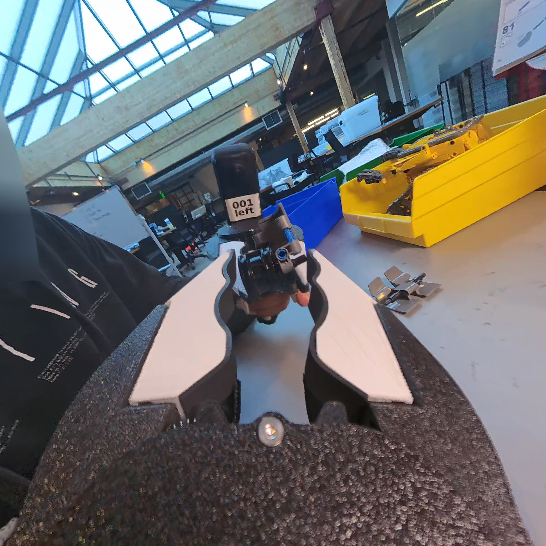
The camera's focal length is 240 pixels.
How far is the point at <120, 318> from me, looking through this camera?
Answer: Around 0.301 metres.
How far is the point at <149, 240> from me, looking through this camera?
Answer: Around 2.966 metres.
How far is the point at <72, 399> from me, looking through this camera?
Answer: Around 0.198 metres.
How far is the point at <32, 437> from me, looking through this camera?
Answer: Around 0.168 metres.
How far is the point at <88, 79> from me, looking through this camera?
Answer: Around 4.829 metres.
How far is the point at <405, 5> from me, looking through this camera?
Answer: Around 4.320 metres.
